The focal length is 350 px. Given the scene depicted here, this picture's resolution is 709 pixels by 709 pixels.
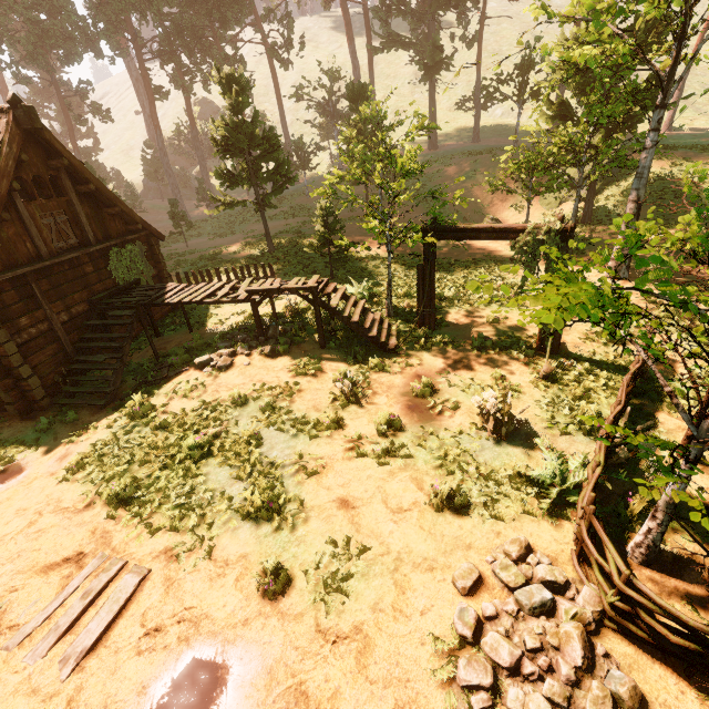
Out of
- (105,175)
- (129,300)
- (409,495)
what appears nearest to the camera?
(409,495)

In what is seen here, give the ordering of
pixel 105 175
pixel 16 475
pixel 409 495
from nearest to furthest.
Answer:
pixel 409 495 → pixel 16 475 → pixel 105 175

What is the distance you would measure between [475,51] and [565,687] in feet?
264

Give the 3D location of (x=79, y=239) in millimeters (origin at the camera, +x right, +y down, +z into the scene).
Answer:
(-9756, -4063, 12562)

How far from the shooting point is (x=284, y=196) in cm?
3603

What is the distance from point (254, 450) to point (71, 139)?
4027cm

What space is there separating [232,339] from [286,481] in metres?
6.53

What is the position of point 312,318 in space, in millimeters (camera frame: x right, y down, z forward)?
(-1506, -1305, 12852)

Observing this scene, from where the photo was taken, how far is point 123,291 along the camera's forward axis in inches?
494

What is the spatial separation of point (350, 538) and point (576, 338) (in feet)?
31.1

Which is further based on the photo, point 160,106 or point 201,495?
point 160,106

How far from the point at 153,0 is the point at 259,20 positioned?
10.7m

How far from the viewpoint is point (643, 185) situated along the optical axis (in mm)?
13180

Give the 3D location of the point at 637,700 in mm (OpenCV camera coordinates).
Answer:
(2989, 3656, 3744)

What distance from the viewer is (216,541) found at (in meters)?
6.00

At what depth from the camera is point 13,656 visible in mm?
4758

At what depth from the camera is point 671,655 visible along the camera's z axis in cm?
407

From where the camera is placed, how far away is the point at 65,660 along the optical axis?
4629 mm

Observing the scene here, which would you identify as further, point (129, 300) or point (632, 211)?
point (632, 211)

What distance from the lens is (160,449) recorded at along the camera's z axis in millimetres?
7926

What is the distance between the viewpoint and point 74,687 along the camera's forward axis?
4.39 m

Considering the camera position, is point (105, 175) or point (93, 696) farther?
point (105, 175)

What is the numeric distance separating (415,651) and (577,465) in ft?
13.4
